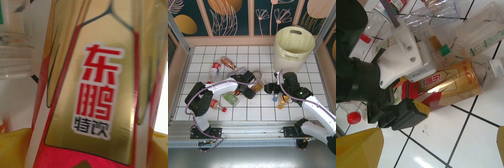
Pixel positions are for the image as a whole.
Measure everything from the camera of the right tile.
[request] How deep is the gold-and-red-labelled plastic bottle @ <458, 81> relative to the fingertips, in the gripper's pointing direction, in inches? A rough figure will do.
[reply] Approx. 6 in
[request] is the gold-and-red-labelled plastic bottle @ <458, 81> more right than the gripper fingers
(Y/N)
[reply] Y
